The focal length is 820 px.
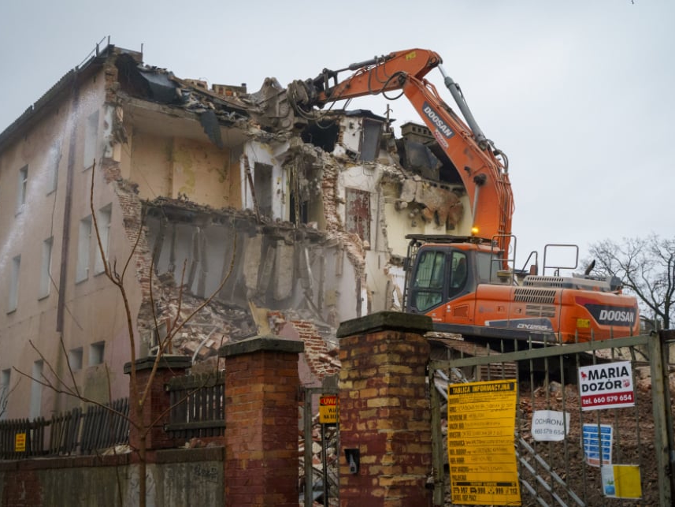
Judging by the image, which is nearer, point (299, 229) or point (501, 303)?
point (501, 303)

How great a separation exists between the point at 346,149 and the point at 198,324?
10.6 metres

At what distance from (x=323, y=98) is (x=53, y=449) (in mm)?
15693

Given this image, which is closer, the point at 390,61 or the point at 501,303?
the point at 501,303

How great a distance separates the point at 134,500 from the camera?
31.0ft

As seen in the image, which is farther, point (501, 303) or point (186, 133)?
point (186, 133)

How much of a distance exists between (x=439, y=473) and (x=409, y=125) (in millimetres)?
26221

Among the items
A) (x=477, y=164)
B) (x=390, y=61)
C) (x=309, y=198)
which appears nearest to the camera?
(x=477, y=164)

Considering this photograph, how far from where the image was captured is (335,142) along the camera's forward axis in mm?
28186

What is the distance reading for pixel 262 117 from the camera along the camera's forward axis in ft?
84.3

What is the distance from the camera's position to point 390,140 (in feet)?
98.6

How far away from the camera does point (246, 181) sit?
24842mm

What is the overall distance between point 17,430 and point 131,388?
652 centimetres

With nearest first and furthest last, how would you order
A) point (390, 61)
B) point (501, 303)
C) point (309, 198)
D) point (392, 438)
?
point (392, 438) < point (501, 303) < point (390, 61) < point (309, 198)

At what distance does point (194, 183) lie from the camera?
2528 centimetres

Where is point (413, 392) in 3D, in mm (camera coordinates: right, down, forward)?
(612, 1121, 6602)

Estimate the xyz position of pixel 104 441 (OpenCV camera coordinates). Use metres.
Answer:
(-3.01, 2.42, 10.65)

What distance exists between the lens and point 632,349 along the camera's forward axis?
17.9 ft

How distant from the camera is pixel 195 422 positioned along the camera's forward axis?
29.2ft

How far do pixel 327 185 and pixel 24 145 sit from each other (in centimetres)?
976

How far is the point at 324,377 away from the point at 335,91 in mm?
10794

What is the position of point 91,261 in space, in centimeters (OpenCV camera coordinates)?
(-648, 21, 2179)

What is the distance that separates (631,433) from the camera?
9.40 metres
